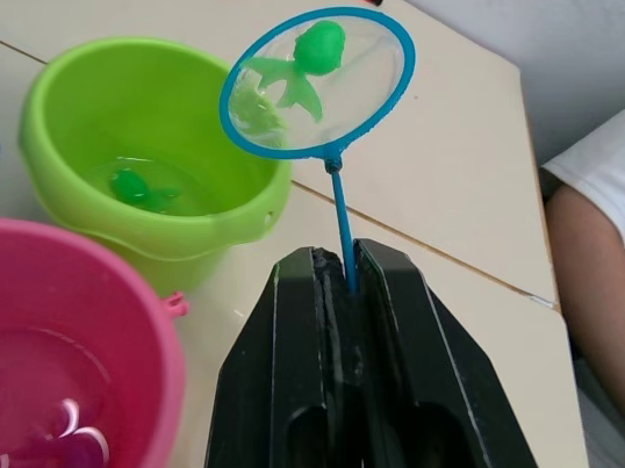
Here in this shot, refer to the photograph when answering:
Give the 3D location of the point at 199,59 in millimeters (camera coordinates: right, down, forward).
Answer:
(-55, -84, 215)

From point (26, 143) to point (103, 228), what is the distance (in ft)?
0.143

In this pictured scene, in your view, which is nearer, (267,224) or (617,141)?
(267,224)

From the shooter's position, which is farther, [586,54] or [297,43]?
[586,54]

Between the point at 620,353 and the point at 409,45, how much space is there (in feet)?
1.518

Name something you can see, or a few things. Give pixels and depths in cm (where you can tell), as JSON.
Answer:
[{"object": "lime green bucket", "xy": [152, 164], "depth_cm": 25.7}, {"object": "green fish", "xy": [304, 64], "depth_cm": 17.6}, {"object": "net", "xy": [316, 84]}, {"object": "pink bucket", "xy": [36, 408], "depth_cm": 17.7}]

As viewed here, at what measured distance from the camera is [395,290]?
70mm

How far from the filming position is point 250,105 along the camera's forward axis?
0.596ft

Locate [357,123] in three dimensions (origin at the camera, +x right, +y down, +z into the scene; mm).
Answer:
(16, -40, 162)

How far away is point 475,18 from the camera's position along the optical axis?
24.71 inches

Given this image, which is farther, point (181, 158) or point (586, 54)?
point (586, 54)

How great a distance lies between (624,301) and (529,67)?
36.8 cm

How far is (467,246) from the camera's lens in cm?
37.6

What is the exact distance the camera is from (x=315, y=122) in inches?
6.63

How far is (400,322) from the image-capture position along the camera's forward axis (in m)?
0.065

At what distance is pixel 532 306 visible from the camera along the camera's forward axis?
1.226ft

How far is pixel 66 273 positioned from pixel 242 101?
0.306 ft

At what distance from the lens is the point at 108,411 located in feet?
0.600
